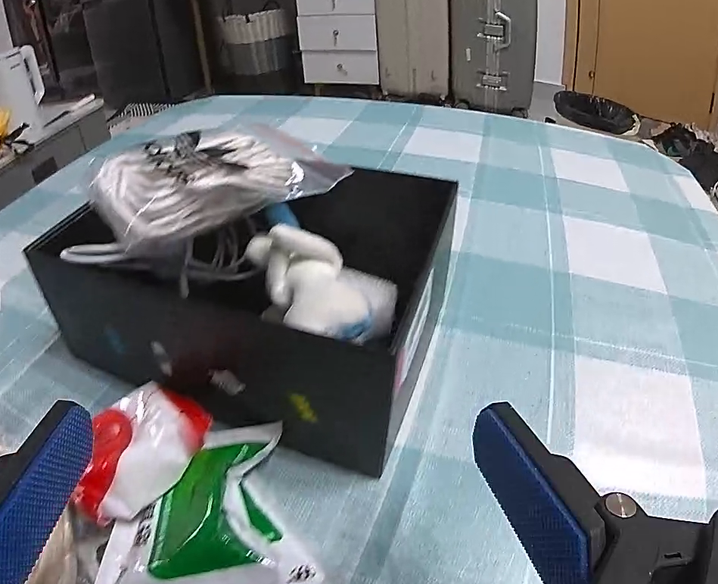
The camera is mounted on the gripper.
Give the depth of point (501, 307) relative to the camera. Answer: about 10.1 inches
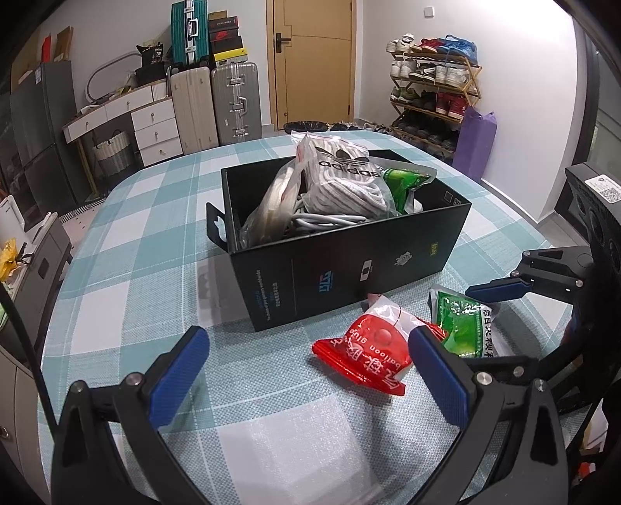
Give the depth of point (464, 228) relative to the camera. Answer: about 9.9 inches
